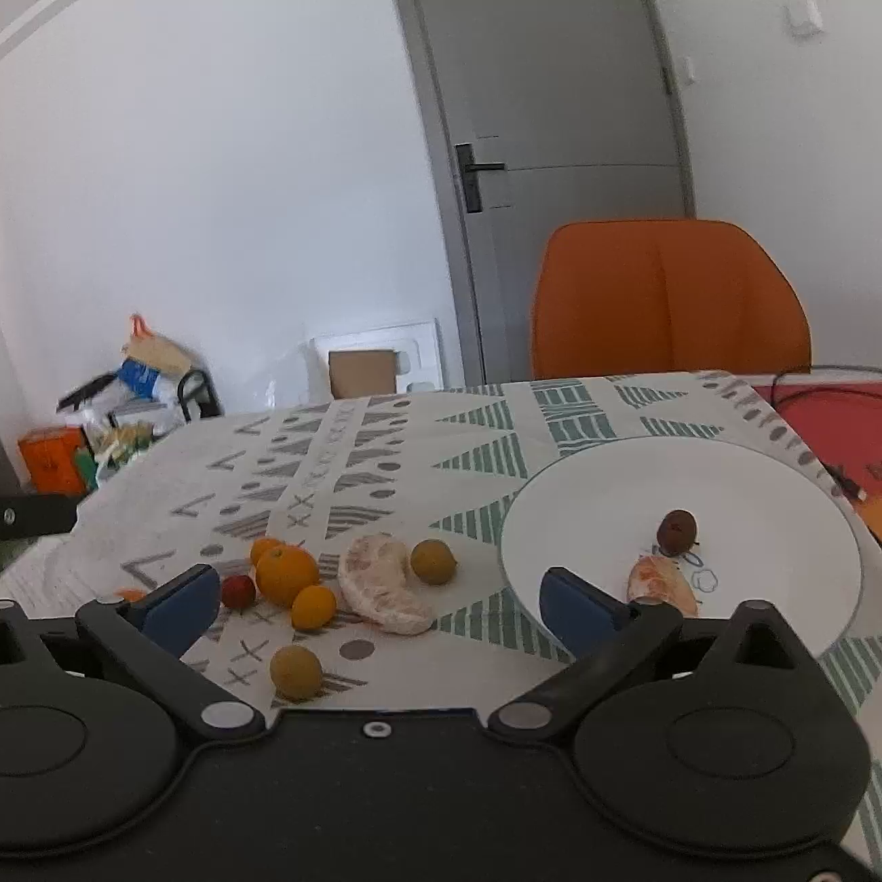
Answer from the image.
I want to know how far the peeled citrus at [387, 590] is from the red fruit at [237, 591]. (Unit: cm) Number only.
9.5
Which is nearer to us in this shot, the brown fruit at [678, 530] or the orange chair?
brown fruit
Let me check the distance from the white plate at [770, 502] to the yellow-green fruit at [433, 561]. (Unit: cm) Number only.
21.8
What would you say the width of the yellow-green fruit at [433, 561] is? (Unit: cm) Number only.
2.6
